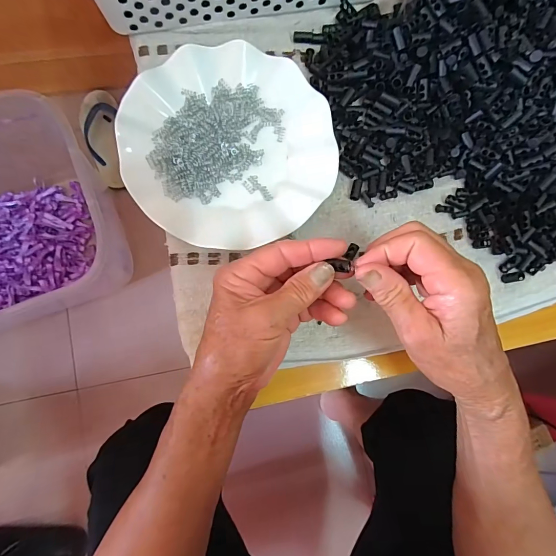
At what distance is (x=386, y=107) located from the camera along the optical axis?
1.054 ft

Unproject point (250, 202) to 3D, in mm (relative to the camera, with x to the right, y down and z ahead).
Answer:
(-25, -69, 311)

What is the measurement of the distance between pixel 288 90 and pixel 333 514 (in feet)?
2.684

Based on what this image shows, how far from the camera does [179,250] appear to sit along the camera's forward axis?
30.5 cm

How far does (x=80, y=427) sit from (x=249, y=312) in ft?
2.347

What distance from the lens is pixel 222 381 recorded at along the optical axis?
0.733 ft

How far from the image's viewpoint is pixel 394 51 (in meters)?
0.304

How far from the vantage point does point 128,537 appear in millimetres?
250

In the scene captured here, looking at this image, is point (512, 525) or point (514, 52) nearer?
point (512, 525)

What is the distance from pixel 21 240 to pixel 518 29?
862 millimetres

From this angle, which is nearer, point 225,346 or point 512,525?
point 225,346

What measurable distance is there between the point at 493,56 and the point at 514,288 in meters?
0.207

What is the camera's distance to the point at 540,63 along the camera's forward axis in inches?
11.73

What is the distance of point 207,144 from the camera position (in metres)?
0.306

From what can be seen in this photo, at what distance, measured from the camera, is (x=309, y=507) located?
0.744 meters

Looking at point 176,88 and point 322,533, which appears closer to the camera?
point 176,88

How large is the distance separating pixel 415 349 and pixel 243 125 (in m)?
0.243

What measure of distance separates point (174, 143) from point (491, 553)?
1.387 ft

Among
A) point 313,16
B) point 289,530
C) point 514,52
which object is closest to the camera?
point 514,52

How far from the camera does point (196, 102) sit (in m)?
0.311

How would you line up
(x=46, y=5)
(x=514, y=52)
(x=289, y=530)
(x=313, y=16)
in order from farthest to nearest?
(x=289, y=530)
(x=46, y=5)
(x=313, y=16)
(x=514, y=52)

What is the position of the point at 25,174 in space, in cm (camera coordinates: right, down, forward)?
(-54.1, -22.2, 73.3)

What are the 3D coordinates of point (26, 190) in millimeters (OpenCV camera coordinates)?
(-551, -193, 748)
